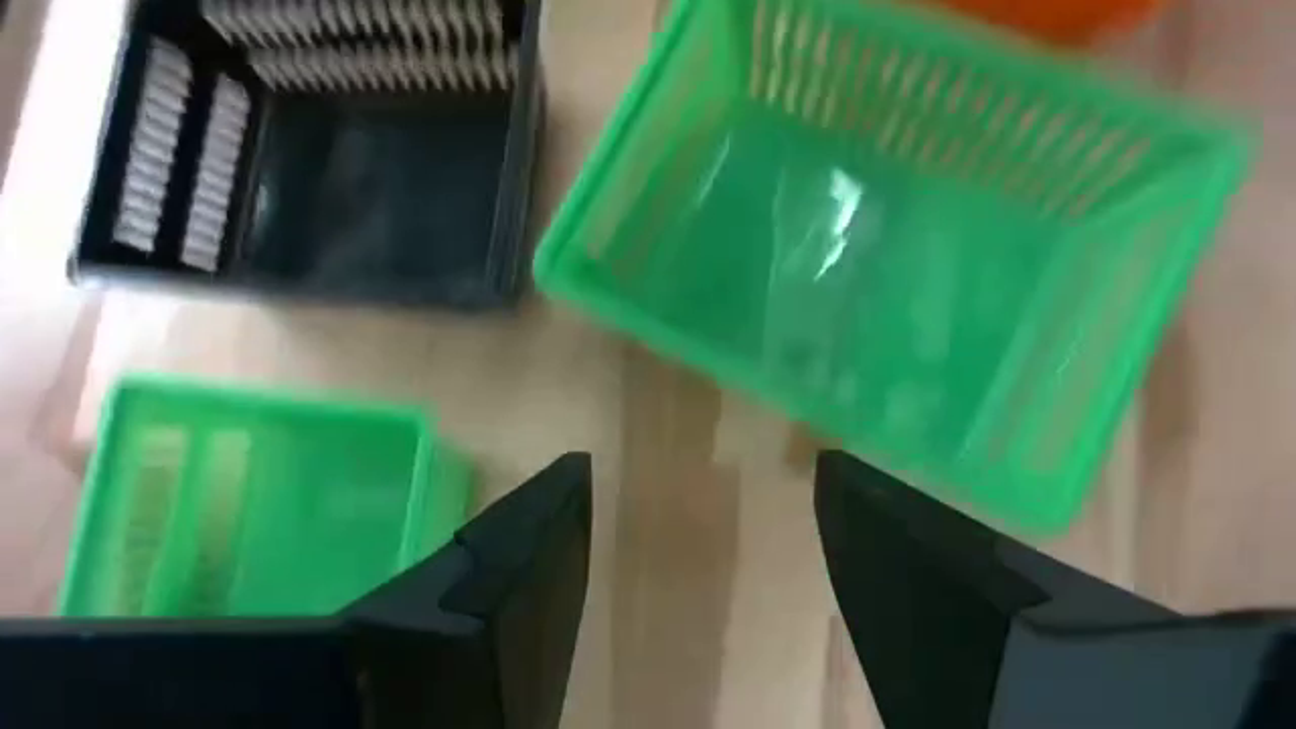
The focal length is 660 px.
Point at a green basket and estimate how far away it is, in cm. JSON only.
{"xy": [887, 215], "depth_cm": 23.1}
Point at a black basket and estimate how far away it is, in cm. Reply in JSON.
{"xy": [320, 132], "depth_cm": 27.2}
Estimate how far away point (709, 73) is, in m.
0.223
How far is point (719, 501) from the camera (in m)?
0.226
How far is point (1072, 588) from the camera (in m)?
0.062
